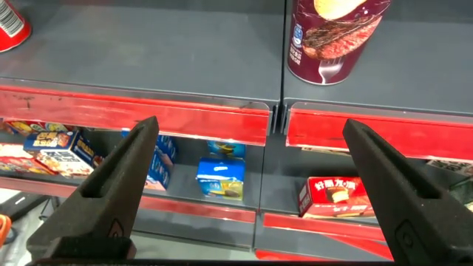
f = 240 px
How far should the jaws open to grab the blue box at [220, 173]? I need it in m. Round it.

~0.10 m.

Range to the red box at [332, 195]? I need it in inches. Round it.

~19 in.

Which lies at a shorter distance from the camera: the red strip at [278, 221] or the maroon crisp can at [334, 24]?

The maroon crisp can.

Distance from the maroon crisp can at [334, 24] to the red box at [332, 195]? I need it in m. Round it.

~0.38 m.

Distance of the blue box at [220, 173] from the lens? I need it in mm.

~495 mm.

